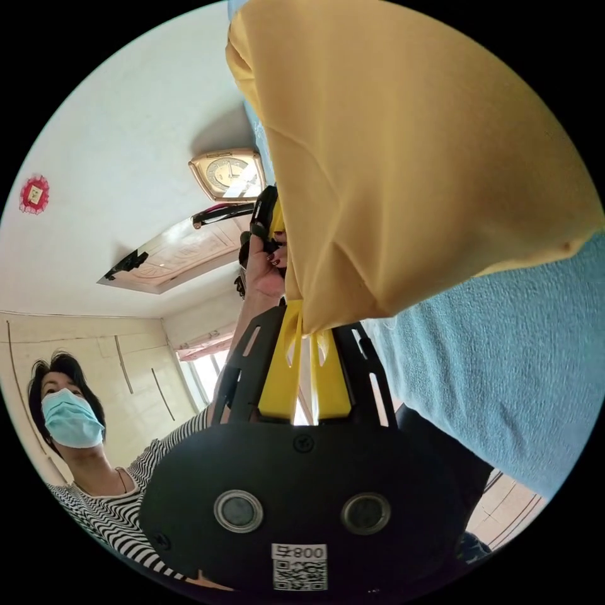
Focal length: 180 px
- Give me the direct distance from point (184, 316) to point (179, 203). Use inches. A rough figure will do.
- That's roughly 110 inches.
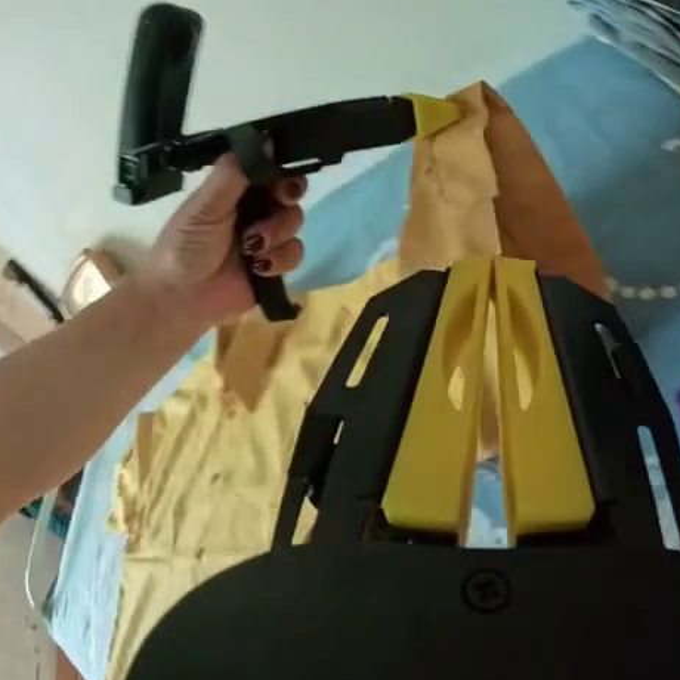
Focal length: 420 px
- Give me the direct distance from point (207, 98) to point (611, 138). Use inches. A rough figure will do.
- That's roughly 30 inches.
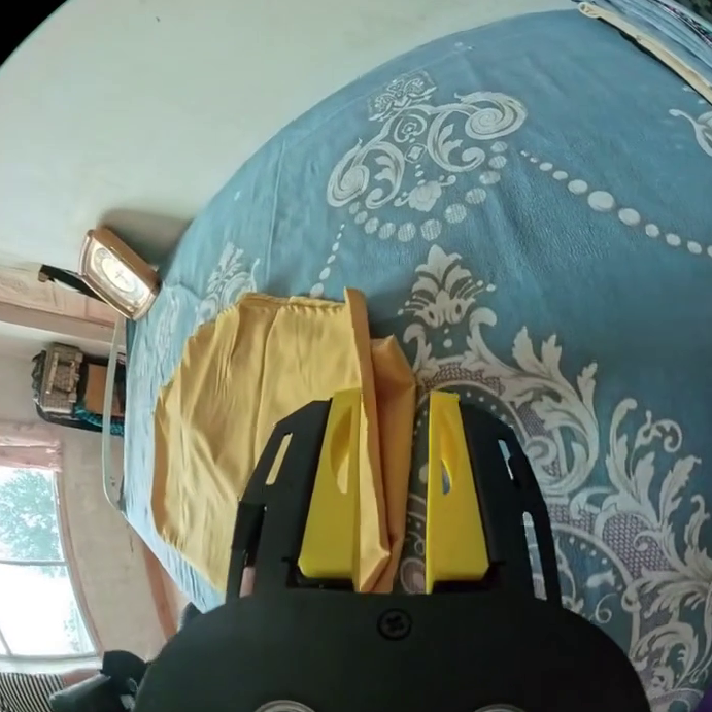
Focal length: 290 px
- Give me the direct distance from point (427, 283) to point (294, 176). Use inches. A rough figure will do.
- That's roughly 14 inches.
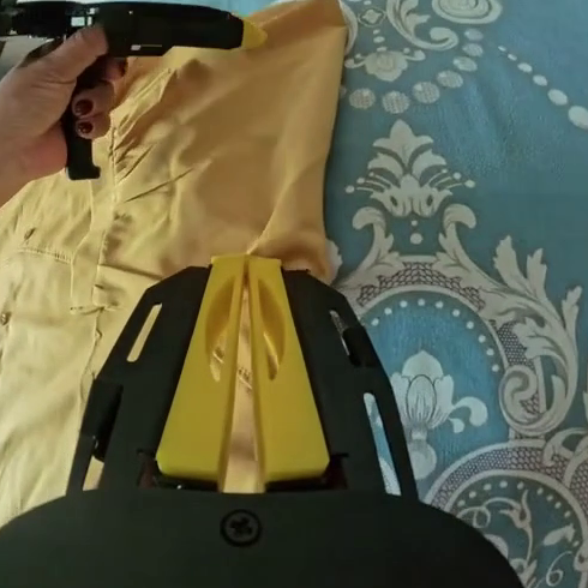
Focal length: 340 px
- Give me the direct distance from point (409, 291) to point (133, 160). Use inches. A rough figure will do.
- That's roughly 10 inches.
